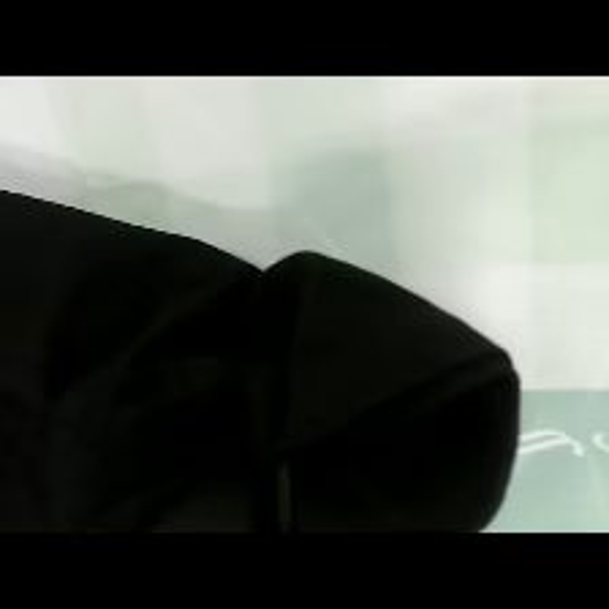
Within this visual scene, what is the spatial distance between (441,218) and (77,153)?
0.463 ft

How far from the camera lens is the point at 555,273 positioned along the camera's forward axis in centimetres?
19.6

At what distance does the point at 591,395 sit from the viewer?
20.6 cm

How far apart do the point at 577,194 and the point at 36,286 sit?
7.48 inches

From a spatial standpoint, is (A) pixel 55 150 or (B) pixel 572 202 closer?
(B) pixel 572 202

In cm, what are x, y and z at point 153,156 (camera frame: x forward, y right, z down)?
(23.2, -4.1, -6.8)

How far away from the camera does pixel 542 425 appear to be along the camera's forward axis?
21.5 centimetres

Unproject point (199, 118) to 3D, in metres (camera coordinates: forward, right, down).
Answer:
(0.220, -0.023, -0.078)

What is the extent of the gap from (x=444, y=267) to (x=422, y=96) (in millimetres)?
55

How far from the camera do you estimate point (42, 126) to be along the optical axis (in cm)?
24.4

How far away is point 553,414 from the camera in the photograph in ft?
0.697

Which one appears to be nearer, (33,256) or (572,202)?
(572,202)

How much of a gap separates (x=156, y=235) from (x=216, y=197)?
2.8cm

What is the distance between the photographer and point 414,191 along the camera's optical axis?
203 mm

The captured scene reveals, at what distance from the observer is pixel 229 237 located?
0.234 meters

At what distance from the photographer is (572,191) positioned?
18.6cm

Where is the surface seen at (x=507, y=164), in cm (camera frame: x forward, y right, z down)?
(18.9, 7.4, -5.3)

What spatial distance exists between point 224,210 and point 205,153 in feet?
0.070

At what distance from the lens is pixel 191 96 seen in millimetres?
218

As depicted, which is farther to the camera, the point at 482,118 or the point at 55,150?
the point at 55,150
